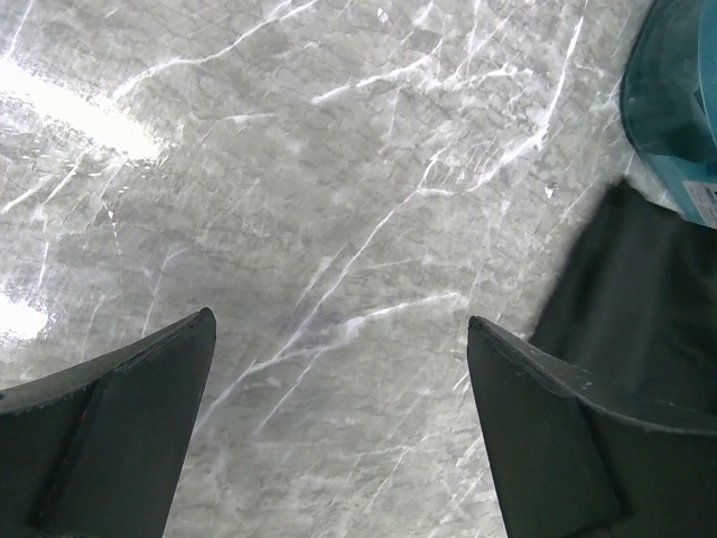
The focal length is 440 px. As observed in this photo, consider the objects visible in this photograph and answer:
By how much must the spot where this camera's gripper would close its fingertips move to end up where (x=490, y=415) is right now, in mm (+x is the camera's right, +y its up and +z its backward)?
(44, -23, 25)

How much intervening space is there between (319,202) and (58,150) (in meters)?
0.123

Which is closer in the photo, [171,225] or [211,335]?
[211,335]

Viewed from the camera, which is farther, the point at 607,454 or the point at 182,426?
the point at 182,426

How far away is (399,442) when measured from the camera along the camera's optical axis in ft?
0.978

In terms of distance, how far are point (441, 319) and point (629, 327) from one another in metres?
0.199

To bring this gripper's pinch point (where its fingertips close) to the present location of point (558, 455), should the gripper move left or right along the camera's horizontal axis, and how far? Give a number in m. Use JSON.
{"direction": "right", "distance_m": 0.044}

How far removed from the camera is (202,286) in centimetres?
22.2

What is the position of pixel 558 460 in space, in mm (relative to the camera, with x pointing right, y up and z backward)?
(38, -35, -82)

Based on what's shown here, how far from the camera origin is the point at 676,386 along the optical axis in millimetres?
388

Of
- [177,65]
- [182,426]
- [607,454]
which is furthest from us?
[177,65]

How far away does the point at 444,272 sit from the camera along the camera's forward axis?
29.4cm

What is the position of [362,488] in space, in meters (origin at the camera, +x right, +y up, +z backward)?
(0.004, -0.143, -0.289)

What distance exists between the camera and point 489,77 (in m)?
0.287

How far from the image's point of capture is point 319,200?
24.4cm

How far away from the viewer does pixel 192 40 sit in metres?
0.203

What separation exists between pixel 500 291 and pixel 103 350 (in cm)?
25.4

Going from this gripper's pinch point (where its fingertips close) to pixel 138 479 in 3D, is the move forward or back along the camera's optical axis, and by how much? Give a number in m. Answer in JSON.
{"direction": "back", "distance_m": 0.050}

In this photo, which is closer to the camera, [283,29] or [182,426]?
[182,426]

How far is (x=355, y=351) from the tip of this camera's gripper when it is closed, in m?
0.126

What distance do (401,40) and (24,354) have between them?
25.0 centimetres

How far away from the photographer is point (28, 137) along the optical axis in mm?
180

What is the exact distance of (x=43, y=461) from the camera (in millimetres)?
69

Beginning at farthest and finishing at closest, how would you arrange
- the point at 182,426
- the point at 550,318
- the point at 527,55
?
the point at 550,318 → the point at 527,55 → the point at 182,426

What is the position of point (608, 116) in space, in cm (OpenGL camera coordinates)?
(20.2, 12.5, -34.9)

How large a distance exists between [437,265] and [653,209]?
0.229 m

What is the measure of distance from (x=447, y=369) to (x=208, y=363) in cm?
20.1
